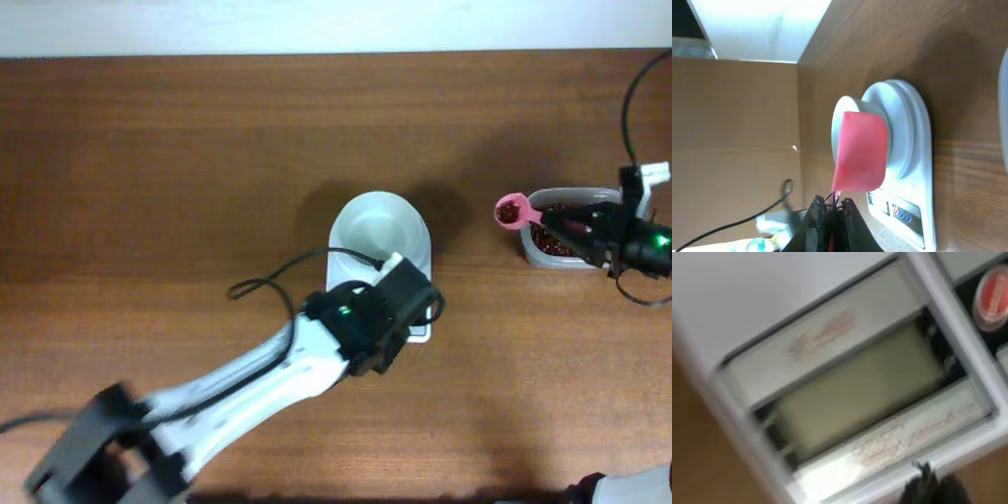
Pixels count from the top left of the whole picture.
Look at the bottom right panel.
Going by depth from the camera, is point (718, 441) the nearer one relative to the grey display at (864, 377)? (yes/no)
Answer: No.
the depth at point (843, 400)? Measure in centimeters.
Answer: Depth: 15.3 cm.
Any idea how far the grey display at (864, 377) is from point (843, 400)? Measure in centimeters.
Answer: The distance is about 1.0 cm.
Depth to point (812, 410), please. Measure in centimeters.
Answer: About 15.6 cm.
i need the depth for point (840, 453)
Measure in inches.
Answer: About 6.2 in.
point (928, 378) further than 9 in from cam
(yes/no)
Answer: No.
